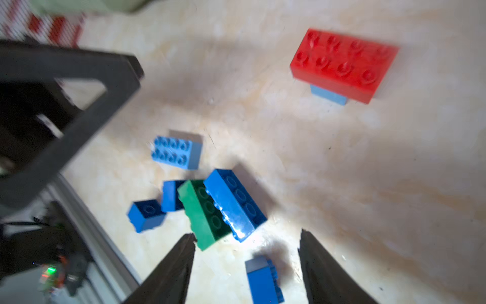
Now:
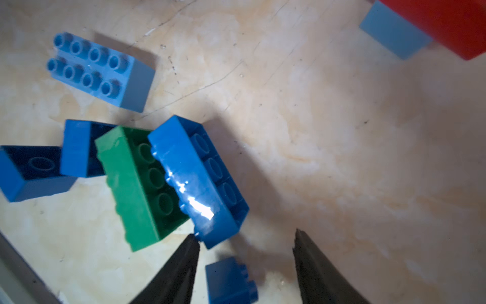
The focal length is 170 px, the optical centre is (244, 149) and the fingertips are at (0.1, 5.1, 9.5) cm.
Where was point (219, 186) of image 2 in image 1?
[244, 206]
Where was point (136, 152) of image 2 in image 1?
[198, 193]
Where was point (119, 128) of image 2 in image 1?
[188, 181]
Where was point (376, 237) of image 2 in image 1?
[357, 226]
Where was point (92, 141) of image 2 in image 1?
[176, 190]
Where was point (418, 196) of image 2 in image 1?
[378, 192]
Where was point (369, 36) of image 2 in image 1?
[319, 97]
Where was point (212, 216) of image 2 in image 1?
[243, 227]
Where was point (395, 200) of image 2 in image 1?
[363, 196]
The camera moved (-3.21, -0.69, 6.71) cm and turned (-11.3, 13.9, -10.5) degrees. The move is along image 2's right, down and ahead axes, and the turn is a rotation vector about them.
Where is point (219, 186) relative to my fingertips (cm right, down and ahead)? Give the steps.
Same point in image 1: (244, 206)
Lens distortion: small
Corrected for the turn = (244, 206) rotated by (11.3, -13.9, 10.5) degrees = (196, 167)
Disparity in x = 196 − 219 = -23 px
Pixels from centre = 196 − 244 = -48 px
Depth = (focal length × move right − pixels from centre × move ahead) / disparity = (170 × (-3.21) − (-48) × 6.71) / (-23) = (-545.7 − (-322.08)) / (-23) = -223.62 / (-23) = 9.7 cm
Right of the camera = (x − centre x) × depth / focal length = (219 − 244) × 9.7 / 170 = -1.4 cm
Down from the camera = (y − centre y) × depth / focal length = (186 − 149) × 9.7 / 170 = 2.1 cm
From the fingertips = (right, down, depth) − fingertips = (-1.4, 2.1, 9.7) − (0.1, 5.1, 9.5) = (-1.5, -3.0, 0.2) cm
Between the fingers? no
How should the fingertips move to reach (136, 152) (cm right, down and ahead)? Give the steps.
Same point in image 1: (198, 193)
Lens distortion: small, but non-square pixels can throw off triangulation
Depth by eye ≈ 10.3 cm
Right of the camera = (x − centre x) × depth / focal length = (136 − 244) × 10.3 / 170 = -6.5 cm
Down from the camera = (y − centre y) × depth / focal length = (152 − 149) × 10.3 / 170 = 0.2 cm
From the fingertips = (right, down, depth) − fingertips = (-6.5, 0.2, 10.3) − (0.1, 5.1, 9.5) = (-6.6, -4.9, 0.8) cm
Between the fingers? no
